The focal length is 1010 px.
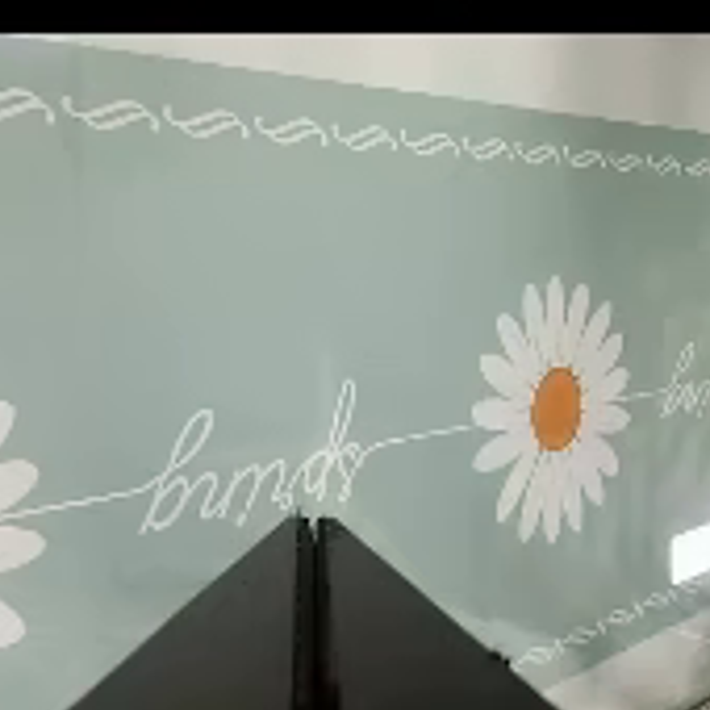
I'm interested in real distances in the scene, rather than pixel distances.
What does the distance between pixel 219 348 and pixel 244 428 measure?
2.9 cm

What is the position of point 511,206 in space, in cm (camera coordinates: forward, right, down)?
(42.1, 6.5, -6.1)

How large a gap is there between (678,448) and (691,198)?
0.129m

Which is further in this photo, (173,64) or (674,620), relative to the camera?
(674,620)

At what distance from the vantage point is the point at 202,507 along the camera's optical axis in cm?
32.3

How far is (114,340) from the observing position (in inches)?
11.78

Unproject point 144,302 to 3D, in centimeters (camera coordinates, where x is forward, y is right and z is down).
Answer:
(30.5, -6.4, -1.6)

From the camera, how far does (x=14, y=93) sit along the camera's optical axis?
10.83 inches

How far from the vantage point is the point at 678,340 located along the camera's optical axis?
0.517m

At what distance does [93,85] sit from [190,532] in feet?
0.459

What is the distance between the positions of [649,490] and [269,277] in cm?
26.3

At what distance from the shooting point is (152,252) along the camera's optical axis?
30.7cm

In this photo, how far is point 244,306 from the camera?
33.1cm

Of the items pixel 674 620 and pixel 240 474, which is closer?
pixel 240 474

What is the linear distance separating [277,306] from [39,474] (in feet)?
0.324

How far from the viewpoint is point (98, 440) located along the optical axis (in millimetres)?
297

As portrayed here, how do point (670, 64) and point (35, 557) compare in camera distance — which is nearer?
point (35, 557)

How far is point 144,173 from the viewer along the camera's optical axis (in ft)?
0.995

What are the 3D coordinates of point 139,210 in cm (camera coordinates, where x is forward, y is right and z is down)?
(30.3, -6.5, -4.3)

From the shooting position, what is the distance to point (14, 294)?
0.910 ft

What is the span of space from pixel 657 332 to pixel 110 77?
0.312 meters
